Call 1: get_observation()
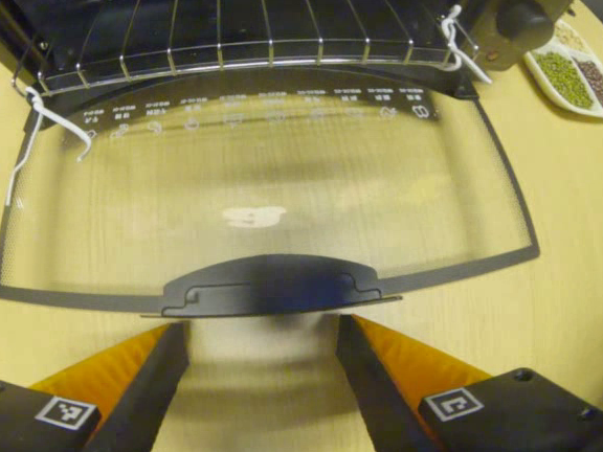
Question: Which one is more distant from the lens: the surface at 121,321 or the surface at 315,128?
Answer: surface at 315,128

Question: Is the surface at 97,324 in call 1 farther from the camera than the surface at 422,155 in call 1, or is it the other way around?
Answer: surface at 422,155 in call 1

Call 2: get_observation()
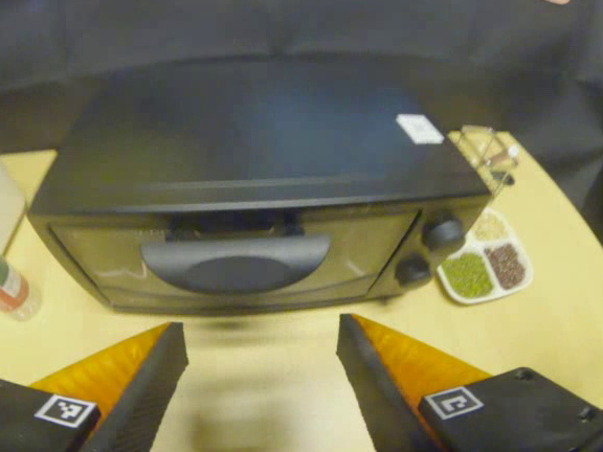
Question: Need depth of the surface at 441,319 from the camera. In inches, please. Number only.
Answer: 12.9

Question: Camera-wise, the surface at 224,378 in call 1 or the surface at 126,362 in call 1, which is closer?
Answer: surface at 126,362 in call 1

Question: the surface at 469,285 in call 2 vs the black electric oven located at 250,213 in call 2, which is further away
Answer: surface at 469,285 in call 2

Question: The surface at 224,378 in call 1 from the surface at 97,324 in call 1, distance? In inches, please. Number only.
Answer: 3.0

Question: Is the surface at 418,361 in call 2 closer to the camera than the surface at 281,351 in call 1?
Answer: yes

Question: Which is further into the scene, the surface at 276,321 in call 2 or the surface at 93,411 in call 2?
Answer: surface at 276,321 in call 2

